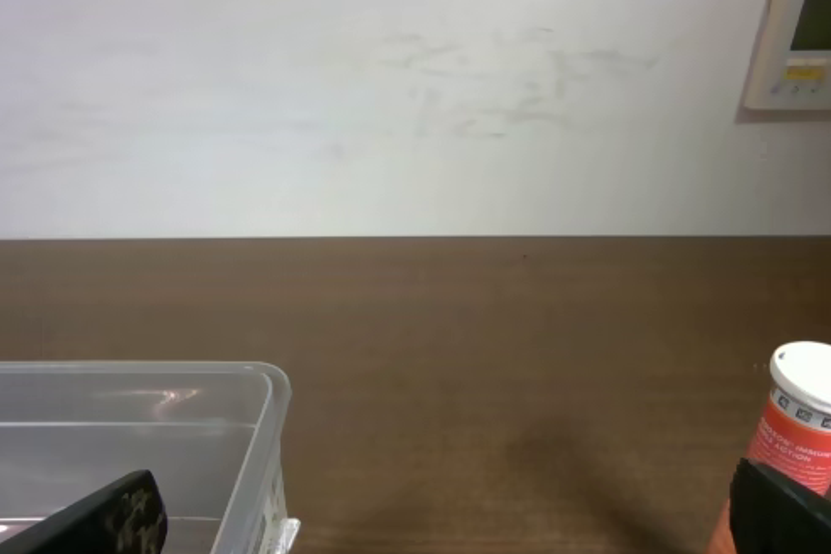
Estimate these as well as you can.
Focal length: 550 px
> Starting at the middle of the photo, does the path to the round white lid head away from or towards the left border?
Away from.
> On which side of the round white lid, left or right as the camera sees it, should a brace go so it doesn't tip when the gripper pulls it sideways?
Left.
